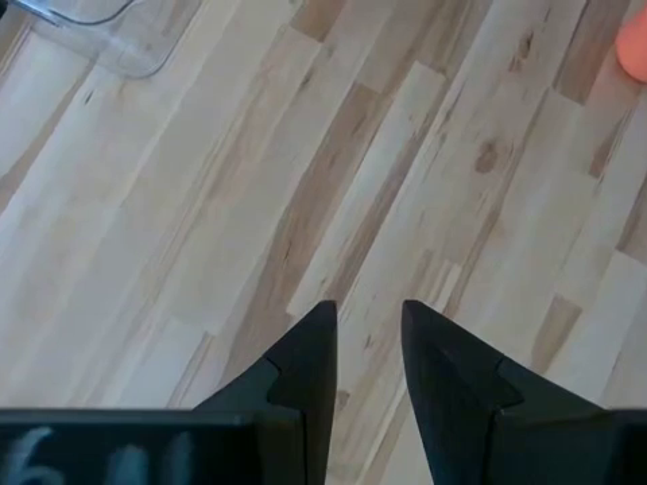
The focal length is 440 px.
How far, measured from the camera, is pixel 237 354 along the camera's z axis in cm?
39.5

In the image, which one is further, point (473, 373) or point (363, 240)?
point (363, 240)

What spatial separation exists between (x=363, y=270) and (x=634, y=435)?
376 millimetres

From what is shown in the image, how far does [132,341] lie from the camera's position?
0.391 m

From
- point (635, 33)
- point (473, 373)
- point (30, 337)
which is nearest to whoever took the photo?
point (473, 373)

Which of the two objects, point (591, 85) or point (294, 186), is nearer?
point (294, 186)

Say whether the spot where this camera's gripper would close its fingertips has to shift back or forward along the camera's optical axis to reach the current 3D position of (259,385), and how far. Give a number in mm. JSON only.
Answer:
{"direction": "back", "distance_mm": 45}

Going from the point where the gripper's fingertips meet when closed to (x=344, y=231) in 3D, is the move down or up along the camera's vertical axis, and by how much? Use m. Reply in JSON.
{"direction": "up", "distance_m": 0.031}

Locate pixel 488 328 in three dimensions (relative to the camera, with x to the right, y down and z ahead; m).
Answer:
(0.158, 0.082, 0.412)

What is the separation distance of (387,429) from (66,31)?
479 millimetres

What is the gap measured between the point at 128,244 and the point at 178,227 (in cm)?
4.7

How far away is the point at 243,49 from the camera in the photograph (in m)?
0.427

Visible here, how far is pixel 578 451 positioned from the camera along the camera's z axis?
42 millimetres

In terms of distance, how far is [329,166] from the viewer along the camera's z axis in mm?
420

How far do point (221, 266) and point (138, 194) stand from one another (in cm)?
10.2

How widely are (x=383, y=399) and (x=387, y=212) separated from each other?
6.88 inches

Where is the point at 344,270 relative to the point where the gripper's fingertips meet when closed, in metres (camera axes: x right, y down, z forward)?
(0.007, 0.006, 0.301)

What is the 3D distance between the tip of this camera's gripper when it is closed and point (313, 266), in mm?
300

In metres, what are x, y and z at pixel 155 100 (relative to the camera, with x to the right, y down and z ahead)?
(-0.158, -0.134, 0.416)

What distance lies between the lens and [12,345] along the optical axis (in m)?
0.385

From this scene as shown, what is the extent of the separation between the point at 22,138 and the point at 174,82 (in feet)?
0.481

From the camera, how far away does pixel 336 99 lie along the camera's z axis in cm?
42.7

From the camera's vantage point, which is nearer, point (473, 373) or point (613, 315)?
point (473, 373)

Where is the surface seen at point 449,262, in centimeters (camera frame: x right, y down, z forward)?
(12.1, 1.9, 41.7)

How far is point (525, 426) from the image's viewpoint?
0.169ft

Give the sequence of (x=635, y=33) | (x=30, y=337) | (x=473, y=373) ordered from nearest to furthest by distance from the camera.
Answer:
(x=473, y=373) → (x=30, y=337) → (x=635, y=33)

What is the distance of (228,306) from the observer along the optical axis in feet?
1.311
